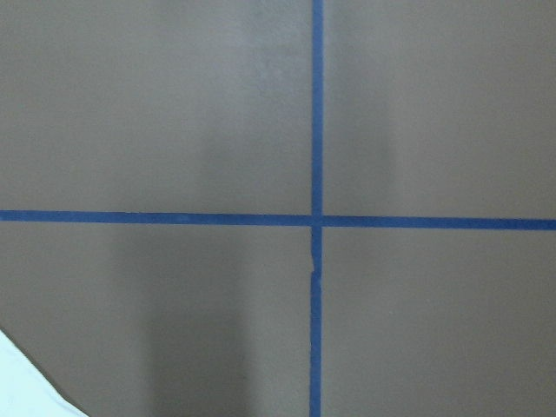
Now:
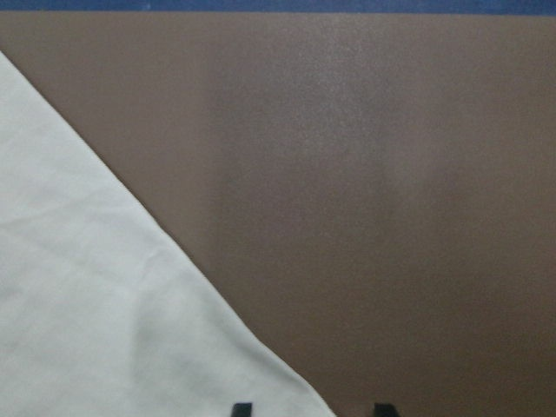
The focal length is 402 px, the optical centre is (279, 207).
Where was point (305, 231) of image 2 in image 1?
[87, 343]
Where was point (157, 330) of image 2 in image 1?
[16, 395]
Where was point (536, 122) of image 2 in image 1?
[201, 284]
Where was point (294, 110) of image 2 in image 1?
[81, 279]
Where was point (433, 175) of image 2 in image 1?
[150, 313]
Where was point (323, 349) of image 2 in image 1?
[96, 400]
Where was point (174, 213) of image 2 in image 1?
[21, 336]
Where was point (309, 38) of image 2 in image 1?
[89, 237]
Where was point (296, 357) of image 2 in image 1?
[84, 404]
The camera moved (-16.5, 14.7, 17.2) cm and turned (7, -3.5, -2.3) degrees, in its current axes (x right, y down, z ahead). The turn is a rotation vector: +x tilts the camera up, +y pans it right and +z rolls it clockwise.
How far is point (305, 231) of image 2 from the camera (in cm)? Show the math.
In image 1: (87, 343)
Lens distortion: small
Without the rotation = (87, 343) rotated by (-7, 3.5, 2.3) degrees = (102, 388)
Disparity in x = 102 - 305 = -203 px
Pixels from centre = 102 - 279 = -177 px
Depth = (focal length · move right - pixels from centre · move ahead) / disparity = (402 · (-16.5) - (-177) · 17.2) / (-203) = (-6633 - (-3044.4)) / (-203) = -3588.6 / (-203) = 17.7 cm
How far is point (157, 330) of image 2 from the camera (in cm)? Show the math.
In image 1: (16, 395)
Lens distortion: small
Without the rotation = (16, 395) rotated by (-7, 3.5, 2.3) degrees = (26, 439)
Disparity in x = 26 - 157 = -131 px
Pixels from centre = 26 - 279 = -253 px
Depth = (focal length · move right - pixels from centre · move ahead) / disparity = (402 · (-16.5) - (-253) · 17.2) / (-131) = (-6633 - (-4351.6)) / (-131) = -2281.4 / (-131) = 17.4 cm
